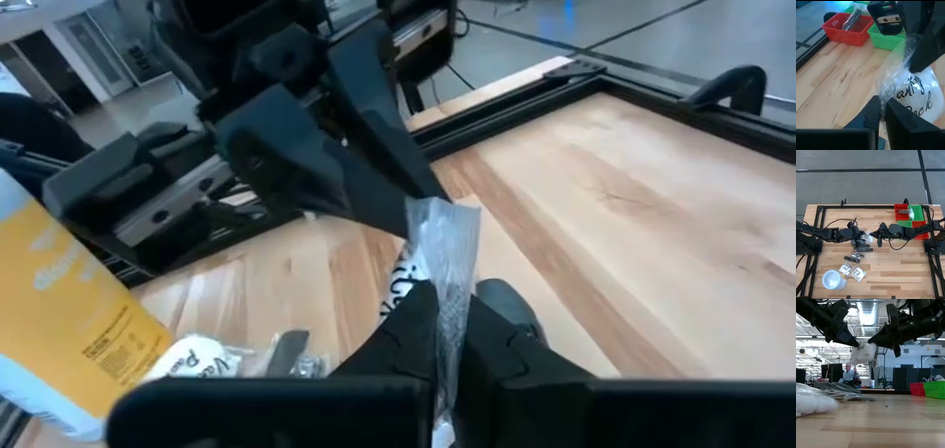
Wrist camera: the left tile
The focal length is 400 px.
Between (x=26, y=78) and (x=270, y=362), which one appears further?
(x=26, y=78)

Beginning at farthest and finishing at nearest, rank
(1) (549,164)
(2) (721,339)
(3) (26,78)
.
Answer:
(3) (26,78) → (1) (549,164) → (2) (721,339)

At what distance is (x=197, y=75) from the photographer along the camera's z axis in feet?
0.488

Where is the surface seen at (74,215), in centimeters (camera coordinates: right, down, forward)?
(-10.1, -0.3, 12.5)

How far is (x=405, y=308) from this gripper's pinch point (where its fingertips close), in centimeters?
2.5

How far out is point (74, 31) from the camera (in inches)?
165.81

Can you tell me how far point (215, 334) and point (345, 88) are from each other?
34.0 cm

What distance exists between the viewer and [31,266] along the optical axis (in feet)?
0.916

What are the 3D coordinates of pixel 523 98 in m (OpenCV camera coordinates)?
(0.176, -0.177, 0.566)

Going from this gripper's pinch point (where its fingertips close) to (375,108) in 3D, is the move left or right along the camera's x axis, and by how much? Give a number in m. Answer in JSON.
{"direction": "left", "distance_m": 0.019}

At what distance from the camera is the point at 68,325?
0.980 feet

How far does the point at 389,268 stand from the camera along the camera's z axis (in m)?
0.394

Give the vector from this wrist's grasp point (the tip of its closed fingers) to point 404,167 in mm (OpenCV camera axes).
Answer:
(-8, -39, 33)

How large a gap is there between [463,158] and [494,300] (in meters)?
0.283

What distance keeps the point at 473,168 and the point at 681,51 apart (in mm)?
2700

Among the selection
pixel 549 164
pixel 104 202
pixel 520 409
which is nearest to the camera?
pixel 520 409

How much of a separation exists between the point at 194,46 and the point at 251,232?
1.329ft

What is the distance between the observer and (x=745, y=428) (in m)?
0.036

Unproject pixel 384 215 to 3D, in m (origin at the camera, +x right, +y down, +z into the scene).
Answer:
(-0.005, -0.003, 0.140)

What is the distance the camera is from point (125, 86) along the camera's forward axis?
4.538 m

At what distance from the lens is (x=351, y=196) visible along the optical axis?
0.142 meters

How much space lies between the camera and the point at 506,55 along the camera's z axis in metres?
3.340

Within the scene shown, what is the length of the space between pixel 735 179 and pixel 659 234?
0.090 m

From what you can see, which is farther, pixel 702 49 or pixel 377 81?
pixel 702 49

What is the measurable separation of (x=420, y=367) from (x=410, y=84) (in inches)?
6.98

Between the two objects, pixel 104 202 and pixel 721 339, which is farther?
pixel 721 339

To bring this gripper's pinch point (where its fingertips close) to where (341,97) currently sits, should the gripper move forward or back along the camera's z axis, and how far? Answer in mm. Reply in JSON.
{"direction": "forward", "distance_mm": 43}
